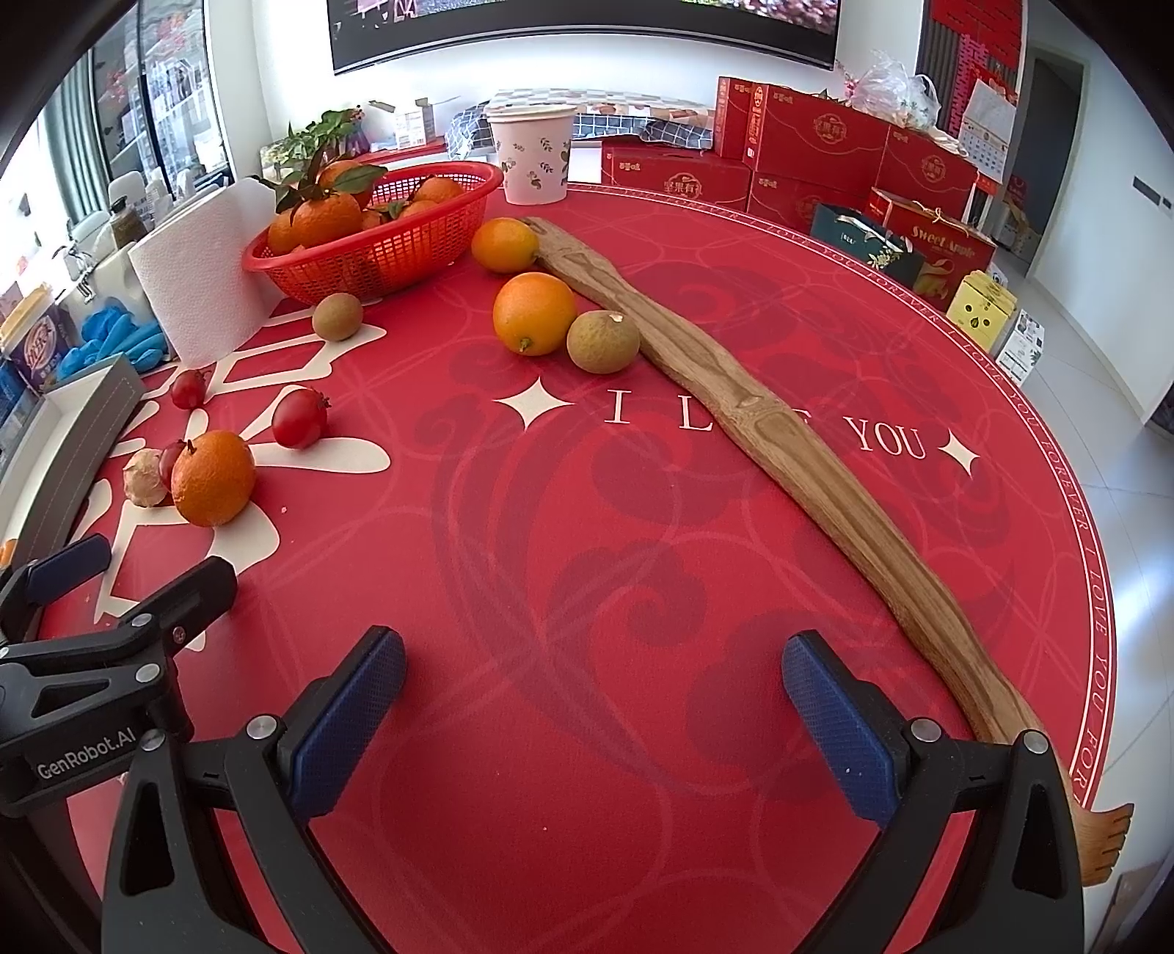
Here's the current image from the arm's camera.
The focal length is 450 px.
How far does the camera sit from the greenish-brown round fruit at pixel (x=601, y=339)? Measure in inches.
approx. 6.2 inches
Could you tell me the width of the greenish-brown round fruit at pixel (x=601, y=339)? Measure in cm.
approx. 2.7 centimeters
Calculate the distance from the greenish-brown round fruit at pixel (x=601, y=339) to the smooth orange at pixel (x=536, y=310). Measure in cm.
approx. 2.8 centimeters
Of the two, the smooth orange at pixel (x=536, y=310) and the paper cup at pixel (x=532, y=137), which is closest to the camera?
the smooth orange
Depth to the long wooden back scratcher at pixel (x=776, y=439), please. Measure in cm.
approx. 14.5 centimeters
